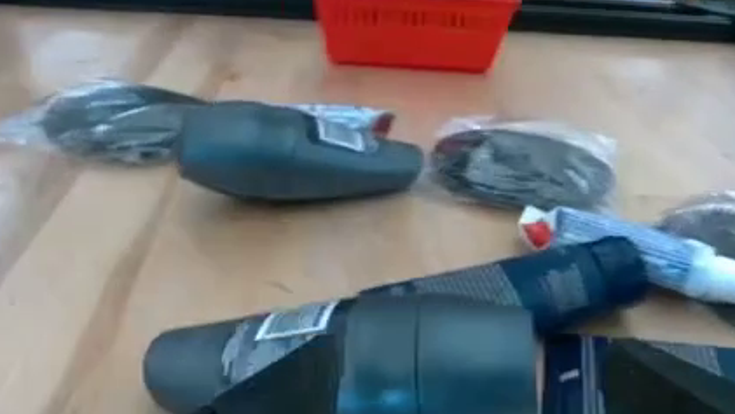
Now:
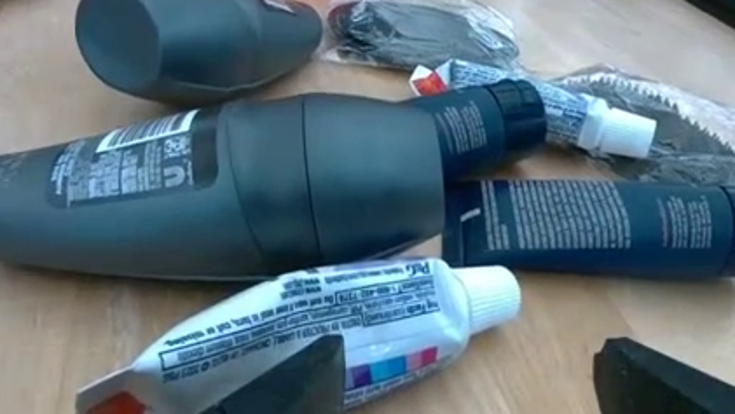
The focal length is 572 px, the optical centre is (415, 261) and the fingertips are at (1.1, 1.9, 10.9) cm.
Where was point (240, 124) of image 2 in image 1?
[364, 326]
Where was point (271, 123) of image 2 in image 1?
[389, 326]
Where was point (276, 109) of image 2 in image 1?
[394, 312]
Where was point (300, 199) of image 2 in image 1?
[409, 393]
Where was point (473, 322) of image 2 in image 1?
out of view
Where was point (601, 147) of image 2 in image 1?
[708, 295]
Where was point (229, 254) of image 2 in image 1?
out of view
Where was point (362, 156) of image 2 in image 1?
[465, 357]
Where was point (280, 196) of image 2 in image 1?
[392, 389]
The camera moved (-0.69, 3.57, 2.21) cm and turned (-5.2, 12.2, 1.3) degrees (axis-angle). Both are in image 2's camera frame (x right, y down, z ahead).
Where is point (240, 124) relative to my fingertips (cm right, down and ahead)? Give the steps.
In image 1: (364, 326)
Lens distortion: small
With the camera's turn undone = (364, 326) rotated by (5.2, -12.2, -1.3) degrees = (239, 278)
Shift in y = 278 − 124 = 154 px
Pixels from centre = 278 − 261 = 17 px
Depth = (focal length × move down − pixels from centre × move ahead) ÷ shift = (572 × 3.57 − 17 × 2.21) ÷ 154 = (2042.04 − 37.57) ÷ 154 = 2004.47 ÷ 154 = 13.0 cm
Right of the camera = (x − centre x) × depth ÷ focal length = (240 − 415) × 13.0 ÷ 572 = -4.0 cm
Down from the camera = (y − centre y) × depth ÷ focal length = (124 − 261) × 13.0 ÷ 572 = -3.1 cm
From the fingertips = (right, down, depth) − fingertips = (-4.0, -3.1, 13.0) − (1.1, 1.9, 10.9) = (-5.1, -5.0, 2.1) cm
Between the fingers? no
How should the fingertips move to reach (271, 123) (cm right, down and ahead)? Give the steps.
In image 1: (389, 326)
Lens distortion: small
With the camera's turn undone = (389, 326) rotated by (5.2, -12.2, -1.3) degrees = (265, 277)
Shift in y = 277 − 123 = 154 px
Pixels from centre = 277 − 261 = 16 px
Depth = (focal length × move down − pixels from centre × move ahead) ÷ shift = (572 × 3.57 − 16 × 2.21) ÷ 154 = (2042.04 − 35.36) ÷ 154 = 2006.68 ÷ 154 = 13.0 cm
Right of the camera = (x − centre x) × depth ÷ focal length = (271 − 415) × 13.0 ÷ 572 = -3.3 cm
Down from the camera = (y − centre y) × depth ÷ focal length = (123 − 261) × 13.0 ÷ 572 = -3.1 cm
From the fingertips = (right, down, depth) − fingertips = (-3.3, -3.1, 13.0) − (1.1, 1.9, 10.9) = (-4.4, -5.0, 2.1) cm
Between the fingers? no
